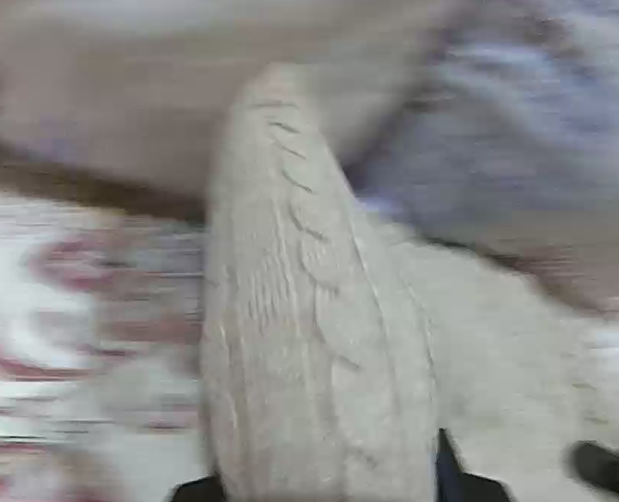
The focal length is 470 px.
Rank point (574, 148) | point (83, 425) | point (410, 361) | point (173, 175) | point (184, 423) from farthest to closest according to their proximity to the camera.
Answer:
point (574, 148) > point (173, 175) > point (184, 423) > point (83, 425) > point (410, 361)

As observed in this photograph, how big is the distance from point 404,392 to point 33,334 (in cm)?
13.4

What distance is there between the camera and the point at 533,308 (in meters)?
0.34

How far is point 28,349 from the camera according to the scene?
144 mm

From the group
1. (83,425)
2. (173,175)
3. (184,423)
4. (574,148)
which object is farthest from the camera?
(574,148)

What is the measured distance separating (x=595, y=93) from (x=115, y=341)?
0.27 m

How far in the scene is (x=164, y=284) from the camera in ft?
0.62

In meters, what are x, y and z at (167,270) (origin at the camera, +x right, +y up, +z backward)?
(-0.061, -0.007, -0.195)

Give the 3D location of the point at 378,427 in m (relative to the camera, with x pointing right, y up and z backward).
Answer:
(0.014, -0.036, -0.091)

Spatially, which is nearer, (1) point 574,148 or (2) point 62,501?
(2) point 62,501

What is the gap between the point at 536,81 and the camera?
22.1 cm

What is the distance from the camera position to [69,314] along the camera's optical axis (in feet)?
0.53

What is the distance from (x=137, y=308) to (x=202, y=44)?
0.10 metres

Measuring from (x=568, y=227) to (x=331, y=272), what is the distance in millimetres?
257

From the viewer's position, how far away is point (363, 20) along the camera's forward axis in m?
0.17

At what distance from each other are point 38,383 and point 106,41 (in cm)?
12.1

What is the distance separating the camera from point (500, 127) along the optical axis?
0.794 ft

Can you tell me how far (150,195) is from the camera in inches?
7.94

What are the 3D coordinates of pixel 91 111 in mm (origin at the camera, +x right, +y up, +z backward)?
(-85, 57, -163)

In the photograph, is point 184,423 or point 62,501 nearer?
point 62,501

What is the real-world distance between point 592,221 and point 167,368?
0.29 m

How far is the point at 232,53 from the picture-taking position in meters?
0.16

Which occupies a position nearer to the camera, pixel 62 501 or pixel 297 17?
pixel 62 501
